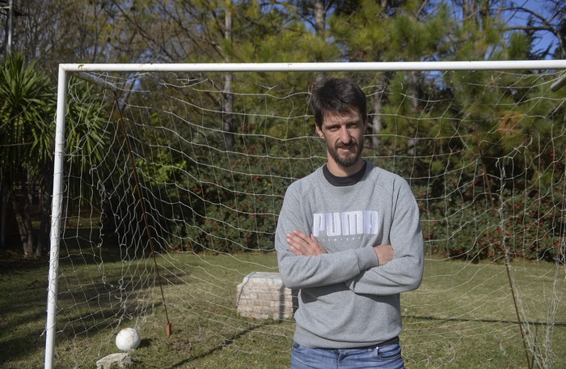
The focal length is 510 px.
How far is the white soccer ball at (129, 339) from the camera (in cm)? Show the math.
Opposite edges: (115, 339), (140, 339)
Real size ≈ 20.6 cm
Size in the image = 140 - 115 = 25 px
Distance from the camera = focal length × real size / size in the image = 510 × 20.6 / 25 = 420.2 cm
